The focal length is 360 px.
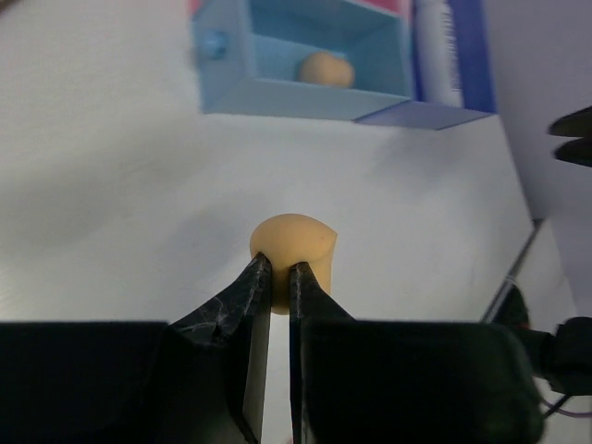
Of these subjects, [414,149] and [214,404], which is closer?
[214,404]

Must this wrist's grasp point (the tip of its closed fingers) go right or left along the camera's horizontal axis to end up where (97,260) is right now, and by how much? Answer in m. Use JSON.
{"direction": "left", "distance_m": 0.119}

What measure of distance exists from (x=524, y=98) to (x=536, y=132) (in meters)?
0.062

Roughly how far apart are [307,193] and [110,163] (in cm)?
16.5

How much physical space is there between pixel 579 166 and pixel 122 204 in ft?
2.272

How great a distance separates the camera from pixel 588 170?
591mm

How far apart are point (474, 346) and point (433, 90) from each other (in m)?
0.453

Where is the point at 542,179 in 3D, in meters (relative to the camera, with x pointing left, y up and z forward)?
(-0.442, 0.082, 0.645)

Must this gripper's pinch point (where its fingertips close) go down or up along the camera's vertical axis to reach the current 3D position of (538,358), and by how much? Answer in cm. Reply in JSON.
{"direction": "down", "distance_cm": 15.6}

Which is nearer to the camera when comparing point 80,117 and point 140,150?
point 80,117

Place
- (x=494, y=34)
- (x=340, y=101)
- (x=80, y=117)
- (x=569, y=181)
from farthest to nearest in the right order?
(x=569, y=181)
(x=494, y=34)
(x=340, y=101)
(x=80, y=117)

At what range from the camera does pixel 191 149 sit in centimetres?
27.1

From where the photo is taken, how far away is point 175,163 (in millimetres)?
262

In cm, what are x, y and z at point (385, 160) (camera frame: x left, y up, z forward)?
(-10.0, 7.3, 40.7)

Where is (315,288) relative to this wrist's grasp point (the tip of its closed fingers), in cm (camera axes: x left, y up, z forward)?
(-1.2, -0.2, -4.2)

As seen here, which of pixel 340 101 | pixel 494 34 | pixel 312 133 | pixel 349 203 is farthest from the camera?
pixel 494 34

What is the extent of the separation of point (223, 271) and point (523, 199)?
57.9 centimetres

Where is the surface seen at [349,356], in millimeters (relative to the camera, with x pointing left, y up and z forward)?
(-5, -12, 32)

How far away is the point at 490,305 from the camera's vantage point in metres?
0.534

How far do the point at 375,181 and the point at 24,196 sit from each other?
307 millimetres

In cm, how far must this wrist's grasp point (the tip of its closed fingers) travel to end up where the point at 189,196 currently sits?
14.3

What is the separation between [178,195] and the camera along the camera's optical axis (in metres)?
0.263

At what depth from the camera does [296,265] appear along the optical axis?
0.438 feet

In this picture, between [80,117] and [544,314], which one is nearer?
[80,117]

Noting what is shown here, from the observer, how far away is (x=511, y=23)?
55.4cm

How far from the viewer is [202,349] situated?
4.4cm

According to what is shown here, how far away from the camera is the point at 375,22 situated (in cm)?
31.8
